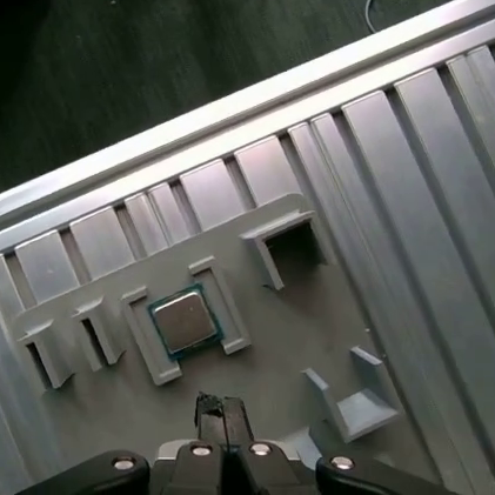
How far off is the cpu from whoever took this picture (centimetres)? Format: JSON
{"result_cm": 28.5}
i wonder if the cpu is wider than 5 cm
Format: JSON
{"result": false}
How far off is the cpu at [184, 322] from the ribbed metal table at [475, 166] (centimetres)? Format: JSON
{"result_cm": 22.2}
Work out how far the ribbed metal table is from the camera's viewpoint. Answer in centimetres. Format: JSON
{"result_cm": 31.2}
